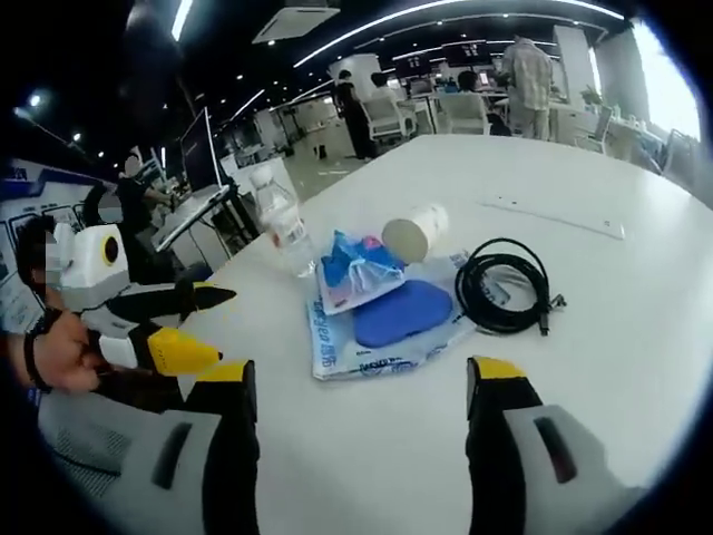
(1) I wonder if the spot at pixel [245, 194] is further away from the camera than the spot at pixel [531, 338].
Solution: yes
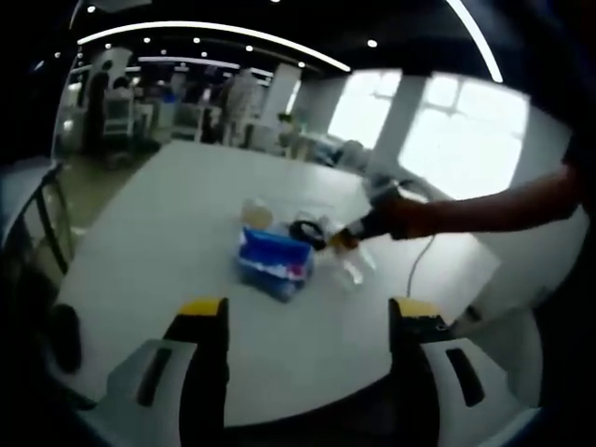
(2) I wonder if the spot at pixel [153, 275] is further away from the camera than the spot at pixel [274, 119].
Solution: no
